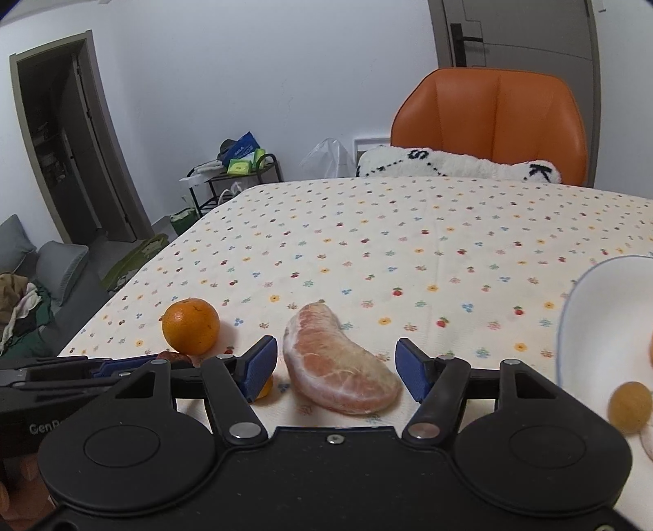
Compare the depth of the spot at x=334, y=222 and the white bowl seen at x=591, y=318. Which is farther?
The spot at x=334, y=222 is more distant.
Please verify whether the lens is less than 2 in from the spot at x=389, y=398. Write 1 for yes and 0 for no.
0
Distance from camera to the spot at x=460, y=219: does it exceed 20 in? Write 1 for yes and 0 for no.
0
